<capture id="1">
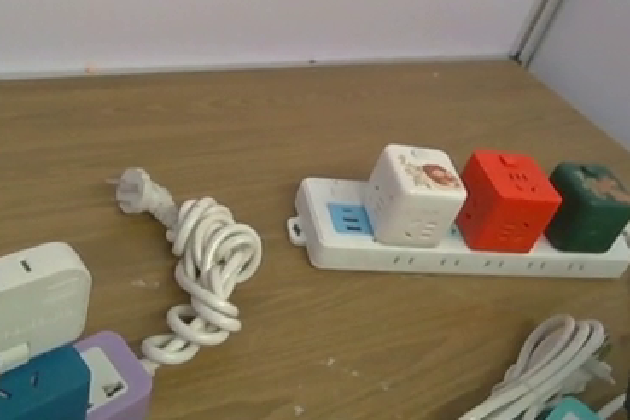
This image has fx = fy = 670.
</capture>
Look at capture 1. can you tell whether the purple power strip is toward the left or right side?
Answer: left
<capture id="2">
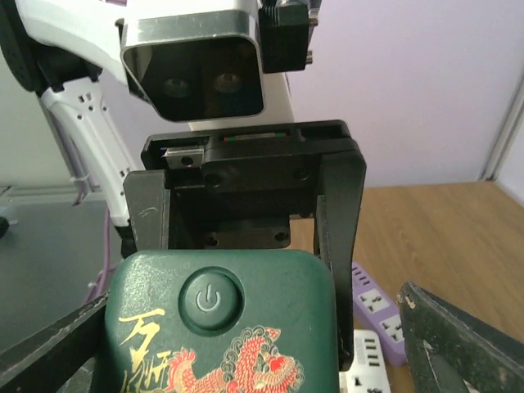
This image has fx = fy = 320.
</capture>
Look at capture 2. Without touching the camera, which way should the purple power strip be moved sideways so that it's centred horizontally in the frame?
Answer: left
